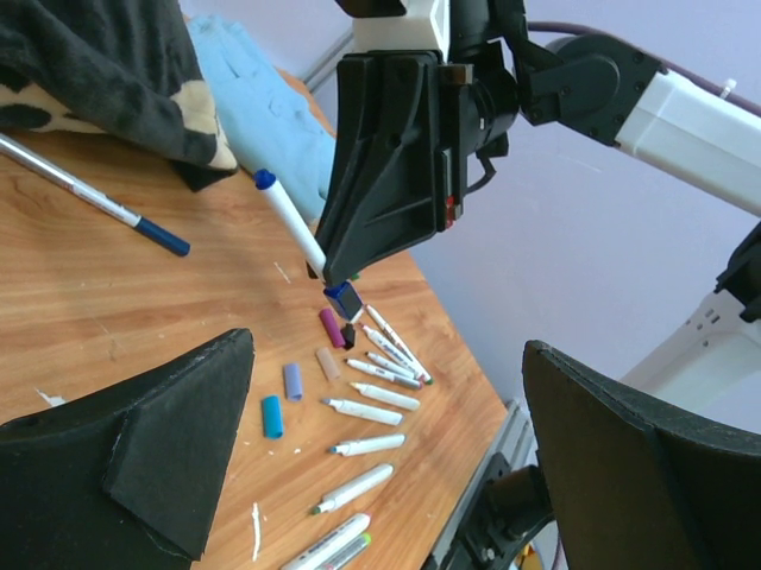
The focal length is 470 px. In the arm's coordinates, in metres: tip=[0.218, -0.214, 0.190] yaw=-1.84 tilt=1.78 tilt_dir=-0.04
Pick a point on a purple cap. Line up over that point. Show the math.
Purple cap: pixel (291, 373)
Going straight down, the gripper lands at: (97, 546)
Gap right in the picture ≈ 0.070 m
Gap up in the picture ≈ 0.169 m
Picture right, in the arm's axes = (cos(yaw), sin(yaw)) = (cos(-1.84), sin(-1.84)) = (-0.266, -0.964)
Picture up, in the arm's axes = (-sin(yaw), cos(yaw)) = (0.964, -0.266)
Move = gap right · picture right + gap up · picture up = 0.070 · (-0.266, -0.964) + 0.169 · (0.964, -0.266) = (0.144, -0.112) m
Goal = tip + move = (0.218, -0.214) + (0.144, -0.112) = (0.362, -0.326) m
Length of the move = √(0.144² + (-0.112)²) = 0.182 m
Already lined up (within 0.02 m)? 0.182 ≥ 0.02, so no
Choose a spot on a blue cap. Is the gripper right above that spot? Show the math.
Blue cap: pixel (270, 404)
Going straight down, the gripper lands at: (97, 546)
Gap right in the picture ≈ 0.060 m
Gap up in the picture ≈ 0.129 m
Picture right, in the arm's axes = (cos(yaw), sin(yaw)) = (cos(-1.84), sin(-1.84)) = (-0.266, -0.964)
Picture up, in the arm's axes = (-sin(yaw), cos(yaw)) = (0.964, -0.266)
Move = gap right · picture right + gap up · picture up = 0.060 · (-0.266, -0.964) + 0.129 · (0.964, -0.266) = (0.108, -0.092) m
Goal = tip + move = (0.218, -0.214) + (0.108, -0.092) = (0.326, -0.306) m
Length of the move = √(0.108² + (-0.092)²) = 0.142 m
Lined up (within 0.02 m)? 0.142 ≥ 0.02, so no
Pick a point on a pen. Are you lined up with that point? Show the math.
Pen: pixel (12, 149)
Going straight down, the gripper lands at: (97, 546)
Gap right in the picture ≈ -0.173 m
Gap up in the picture ≈ 0.171 m
Picture right, in the arm's axes = (cos(yaw), sin(yaw)) = (cos(-1.84), sin(-1.84)) = (-0.266, -0.964)
Picture up, in the arm's axes = (-sin(yaw), cos(yaw)) = (0.964, -0.266)
Move = gap right · picture right + gap up · picture up = -0.173 · (-0.266, -0.964) + 0.171 · (0.964, -0.266) = (0.211, 0.121) m
Goal = tip + move = (0.218, -0.214) + (0.211, 0.121) = (0.429, -0.093) m
Length of the move = √(0.211² + 0.121²) = 0.243 m
Lined up (within 0.02 m)? 0.243 ≥ 0.02, so no
